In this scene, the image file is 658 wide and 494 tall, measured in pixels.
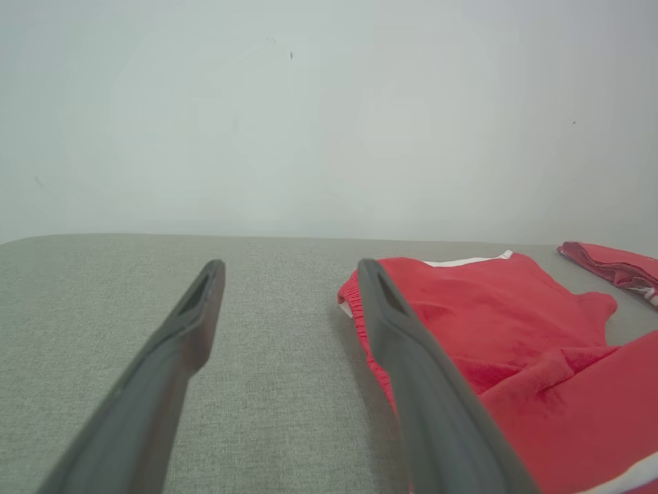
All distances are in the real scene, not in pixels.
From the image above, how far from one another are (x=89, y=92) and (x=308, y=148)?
363 mm

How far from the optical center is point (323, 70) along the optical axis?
1.820ft

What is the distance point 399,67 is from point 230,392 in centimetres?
57.3

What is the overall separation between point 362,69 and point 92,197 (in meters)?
0.52

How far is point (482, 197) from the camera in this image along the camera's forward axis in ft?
2.40

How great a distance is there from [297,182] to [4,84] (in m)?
0.49

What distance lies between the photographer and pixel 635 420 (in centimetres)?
24.6

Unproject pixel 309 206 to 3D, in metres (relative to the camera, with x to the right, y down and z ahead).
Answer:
(-0.038, -0.079, 0.647)

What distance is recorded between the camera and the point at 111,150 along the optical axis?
0.52m

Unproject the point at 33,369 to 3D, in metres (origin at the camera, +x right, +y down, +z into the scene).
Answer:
(-0.218, 0.091, 0.212)

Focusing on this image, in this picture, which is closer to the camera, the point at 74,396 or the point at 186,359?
the point at 186,359

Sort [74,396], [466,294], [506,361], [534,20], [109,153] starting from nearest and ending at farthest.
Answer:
[74,396] → [506,361] → [466,294] → [109,153] → [534,20]

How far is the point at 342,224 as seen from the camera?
0.68 m

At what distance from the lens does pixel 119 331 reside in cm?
25.6

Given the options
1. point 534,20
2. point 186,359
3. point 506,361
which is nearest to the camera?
point 186,359

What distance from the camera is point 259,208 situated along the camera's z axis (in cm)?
62.3

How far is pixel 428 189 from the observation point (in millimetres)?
694

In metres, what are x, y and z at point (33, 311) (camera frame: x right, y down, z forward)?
(-0.268, 0.058, 0.263)

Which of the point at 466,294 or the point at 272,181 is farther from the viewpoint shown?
the point at 272,181

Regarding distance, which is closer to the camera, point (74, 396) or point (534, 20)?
point (74, 396)

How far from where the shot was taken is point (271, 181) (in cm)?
60.8

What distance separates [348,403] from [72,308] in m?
0.26

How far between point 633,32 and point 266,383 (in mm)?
887
